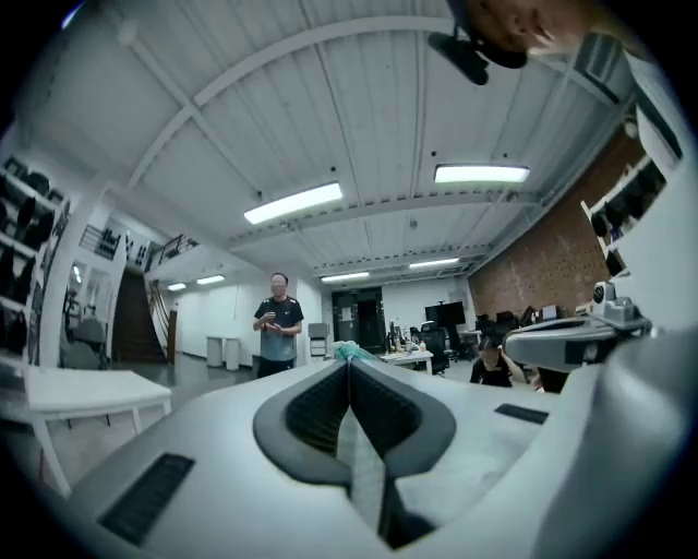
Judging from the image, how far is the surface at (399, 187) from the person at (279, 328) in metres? 2.30
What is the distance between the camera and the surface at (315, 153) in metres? 1.54
